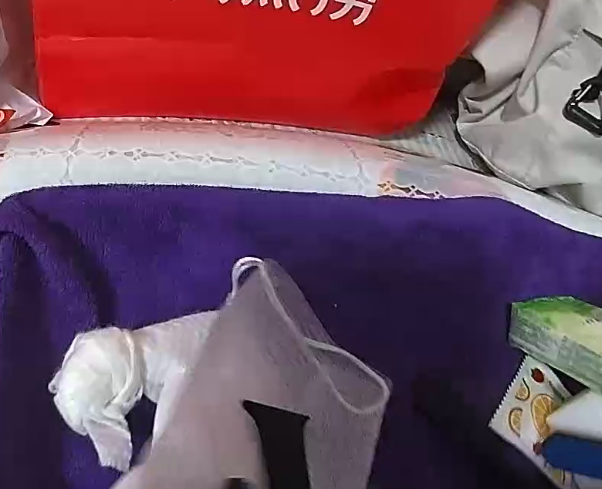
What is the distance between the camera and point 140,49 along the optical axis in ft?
0.711

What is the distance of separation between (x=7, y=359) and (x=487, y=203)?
21.0 centimetres

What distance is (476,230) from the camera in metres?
0.215

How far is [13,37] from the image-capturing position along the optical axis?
0.203 metres

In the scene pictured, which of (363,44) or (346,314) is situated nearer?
(346,314)

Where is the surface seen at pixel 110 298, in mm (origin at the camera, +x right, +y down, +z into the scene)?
(-70, 17, 166)

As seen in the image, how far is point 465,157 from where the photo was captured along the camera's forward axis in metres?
0.326

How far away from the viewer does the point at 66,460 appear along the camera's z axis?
0.130 meters

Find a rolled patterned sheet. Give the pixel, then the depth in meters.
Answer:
(134, 170), 0.178 meters

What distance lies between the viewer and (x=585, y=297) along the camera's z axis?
23.7 centimetres

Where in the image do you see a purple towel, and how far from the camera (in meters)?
(435, 270), 0.217 meters

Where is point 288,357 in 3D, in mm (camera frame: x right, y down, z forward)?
(-4, 39, 161)

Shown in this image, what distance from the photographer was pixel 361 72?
249 millimetres

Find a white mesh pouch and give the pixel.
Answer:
[289, 370]

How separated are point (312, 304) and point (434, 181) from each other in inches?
3.45

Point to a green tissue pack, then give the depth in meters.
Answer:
(590, 339), 0.183 meters

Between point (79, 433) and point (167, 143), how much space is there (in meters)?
0.120

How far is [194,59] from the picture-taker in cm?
22.7

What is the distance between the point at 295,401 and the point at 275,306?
0.034 metres

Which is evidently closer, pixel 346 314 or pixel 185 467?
pixel 185 467

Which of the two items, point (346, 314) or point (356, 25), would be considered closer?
point (346, 314)
